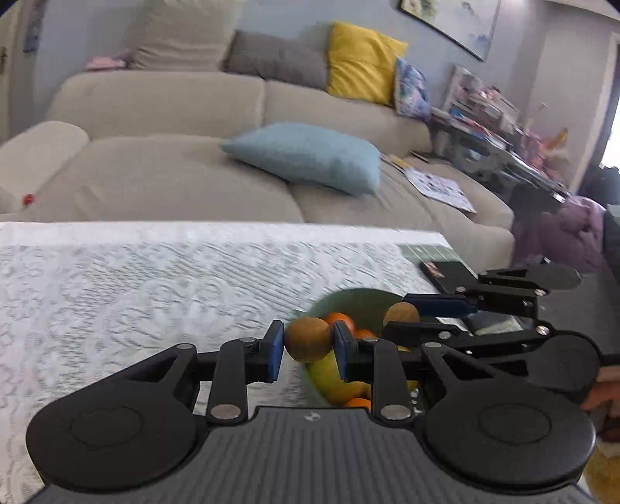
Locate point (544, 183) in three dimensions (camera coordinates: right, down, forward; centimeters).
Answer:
(143.8, -46.1, 131.0)

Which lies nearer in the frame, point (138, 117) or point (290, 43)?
point (138, 117)

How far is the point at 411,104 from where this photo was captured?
1.29 meters

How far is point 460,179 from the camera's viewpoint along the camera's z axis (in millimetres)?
1227

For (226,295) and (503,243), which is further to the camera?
(503,243)

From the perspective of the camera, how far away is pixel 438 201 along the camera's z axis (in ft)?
3.25

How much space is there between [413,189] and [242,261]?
754mm

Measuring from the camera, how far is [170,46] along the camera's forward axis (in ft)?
2.80

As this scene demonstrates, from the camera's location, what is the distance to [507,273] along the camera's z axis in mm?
181

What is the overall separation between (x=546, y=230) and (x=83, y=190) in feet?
6.00

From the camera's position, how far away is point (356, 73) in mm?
1170

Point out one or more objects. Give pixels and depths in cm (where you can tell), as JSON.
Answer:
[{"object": "white lace cloth", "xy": [135, 290]}, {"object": "dark book", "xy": [445, 271], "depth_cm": 57.3}, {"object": "beige sofa", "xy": [174, 178], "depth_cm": 62.5}, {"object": "green bowl", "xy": [360, 300], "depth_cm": 34.6}, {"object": "yellow mango", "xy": [333, 378]}, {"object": "brown kiwi", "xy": [309, 339], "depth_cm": 14.5}]

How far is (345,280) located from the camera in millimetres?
485

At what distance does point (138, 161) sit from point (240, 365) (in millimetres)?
801

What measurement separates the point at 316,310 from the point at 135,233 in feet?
1.19

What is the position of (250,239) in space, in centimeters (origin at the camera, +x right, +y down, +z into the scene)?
(-11.0, -3.6, 51.9)

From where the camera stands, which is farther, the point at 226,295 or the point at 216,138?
the point at 216,138

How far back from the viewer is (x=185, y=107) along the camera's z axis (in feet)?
3.16
